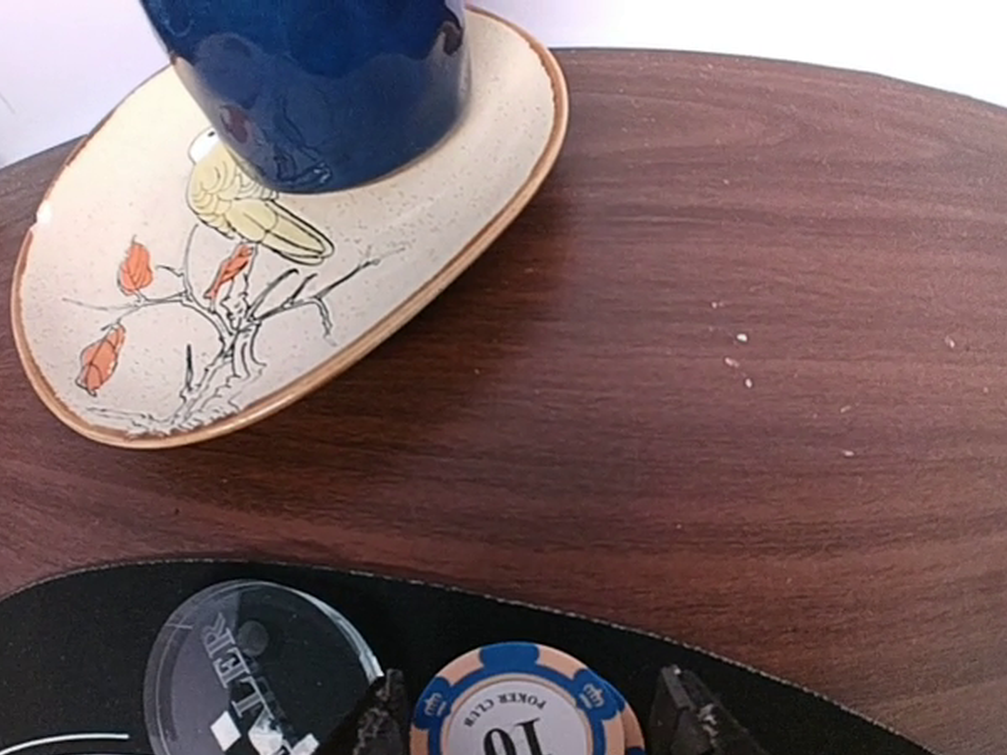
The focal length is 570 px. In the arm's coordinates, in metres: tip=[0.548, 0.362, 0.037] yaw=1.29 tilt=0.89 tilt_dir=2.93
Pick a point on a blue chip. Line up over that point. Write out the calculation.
Blue chip: pixel (519, 722)
Where the gripper would land: (534, 703)
Gap right in the picture ≈ -0.002 m
Gap up in the picture ≈ -0.003 m
Picture right, in the arm's axes = (cos(yaw), sin(yaw)) = (cos(1.29), sin(1.29)) = (0.277, 0.961)
Picture up, in the arm's axes = (-sin(yaw), cos(yaw)) = (-0.961, 0.277)
Move = gap right × picture right + gap up × picture up = -0.002 × (0.277, 0.961) + (-0.003) × (-0.961, 0.277) = (0.002, -0.003) m
Target = tip + move = (0.548, 0.362) + (0.002, -0.003) = (0.550, 0.359) m
Length of the move = √(0.002² + (-0.003)²) = 0.004 m
Already lined up (within 0.02 m)? 0.004 < 0.02, so yes
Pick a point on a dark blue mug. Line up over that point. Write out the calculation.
Dark blue mug: pixel (324, 93)
Where the gripper would land: (534, 703)
Gap right in the picture ≈ -0.047 m
Gap up in the picture ≈ 0.130 m
Picture right, in the arm's axes = (cos(yaw), sin(yaw)) = (cos(1.29), sin(1.29)) = (0.277, 0.961)
Picture up, in the arm's axes = (-sin(yaw), cos(yaw)) = (-0.961, 0.277)
Move = gap right × picture right + gap up × picture up = -0.047 × (0.277, 0.961) + 0.130 × (-0.961, 0.277) = (-0.138, -0.009) m
Target = tip + move = (0.548, 0.362) + (-0.138, -0.009) = (0.410, 0.353) m
Length of the move = √((-0.138)² + (-0.009)²) = 0.138 m
Already lined up (within 0.02 m)? 0.138 ≥ 0.02, so no
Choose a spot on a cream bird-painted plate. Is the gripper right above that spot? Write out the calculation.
Cream bird-painted plate: pixel (190, 297)
Where the gripper would land: (534, 703)
Gap right in the picture ≈ -0.101 m
Gap up in the picture ≈ 0.102 m
Picture right, in the arm's axes = (cos(yaw), sin(yaw)) = (cos(1.29), sin(1.29)) = (0.277, 0.961)
Picture up, in the arm's axes = (-sin(yaw), cos(yaw)) = (-0.961, 0.277)
Move = gap right × picture right + gap up × picture up = -0.101 × (0.277, 0.961) + 0.102 × (-0.961, 0.277) = (-0.126, -0.069) m
Target = tip + move = (0.548, 0.362) + (-0.126, -0.069) = (0.422, 0.293) m
Length of the move = √((-0.126)² + (-0.069)²) = 0.144 m
Lined up (within 0.02 m)? 0.144 ≥ 0.02, so no
